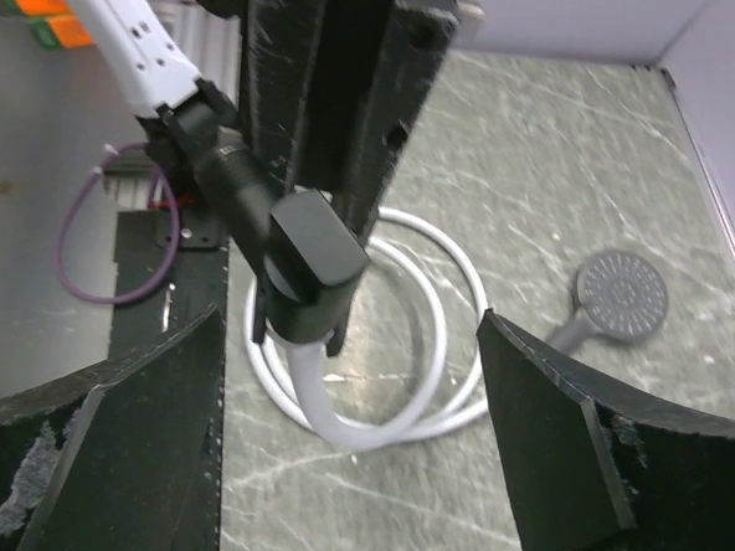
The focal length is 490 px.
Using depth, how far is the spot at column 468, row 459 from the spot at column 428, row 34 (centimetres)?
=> 48.7cm
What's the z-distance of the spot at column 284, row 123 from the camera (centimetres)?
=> 15.8cm
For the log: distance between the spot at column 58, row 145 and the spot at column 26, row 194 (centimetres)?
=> 7.3cm
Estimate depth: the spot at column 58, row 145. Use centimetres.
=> 58.5cm
